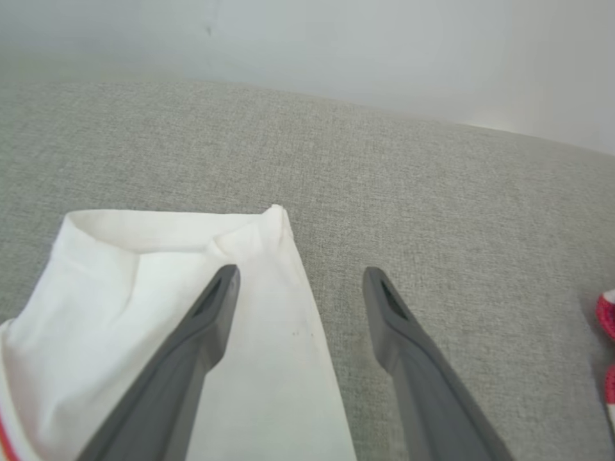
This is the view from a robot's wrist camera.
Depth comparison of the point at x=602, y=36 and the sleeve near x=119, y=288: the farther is the point at x=602, y=36.
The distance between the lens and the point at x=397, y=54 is 439 millimeters.
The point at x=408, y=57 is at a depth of 438 millimeters.
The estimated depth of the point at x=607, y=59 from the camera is 396 millimeters.
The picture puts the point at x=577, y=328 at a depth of 159 millimeters.
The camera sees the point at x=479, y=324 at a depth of 152 millimeters.
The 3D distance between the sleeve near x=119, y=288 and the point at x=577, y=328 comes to 216 millimeters.
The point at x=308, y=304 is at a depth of 133 millimeters.
